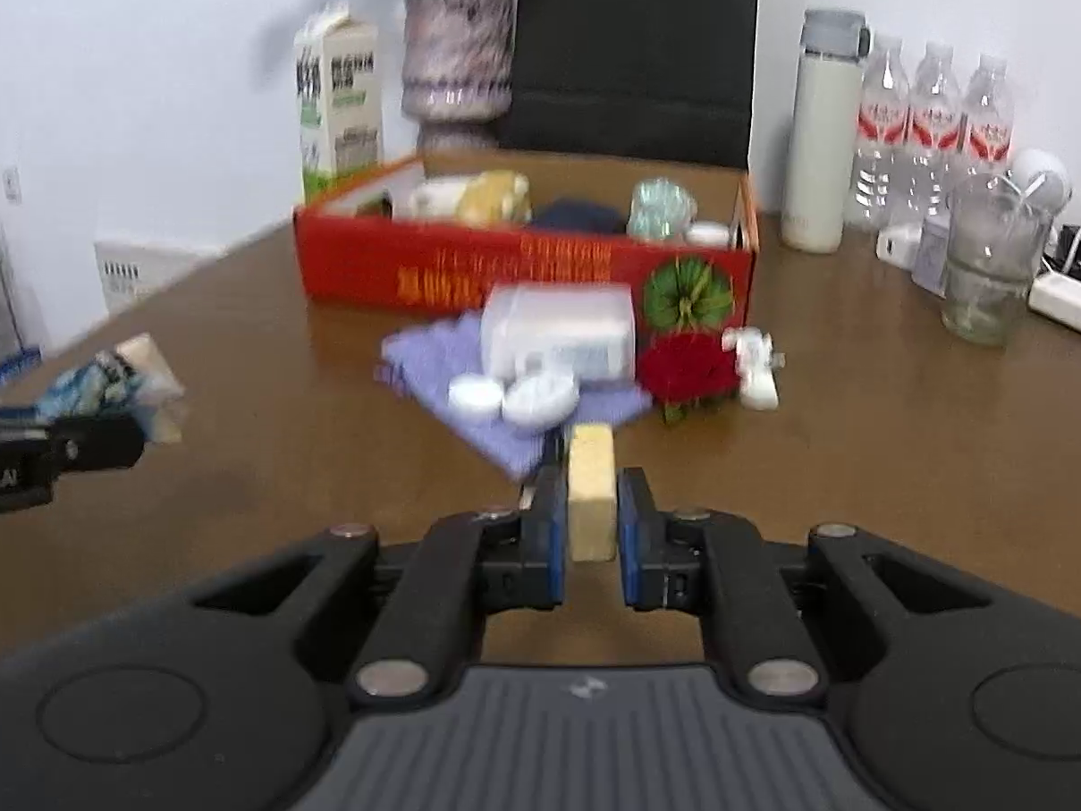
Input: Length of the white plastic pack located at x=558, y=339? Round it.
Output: 8 centimetres
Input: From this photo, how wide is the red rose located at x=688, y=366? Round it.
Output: 5 centimetres
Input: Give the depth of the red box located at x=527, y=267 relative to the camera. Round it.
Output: 43 centimetres
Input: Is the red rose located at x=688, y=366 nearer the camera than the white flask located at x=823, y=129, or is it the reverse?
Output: the red rose
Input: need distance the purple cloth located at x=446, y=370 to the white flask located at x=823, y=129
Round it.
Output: 42 centimetres
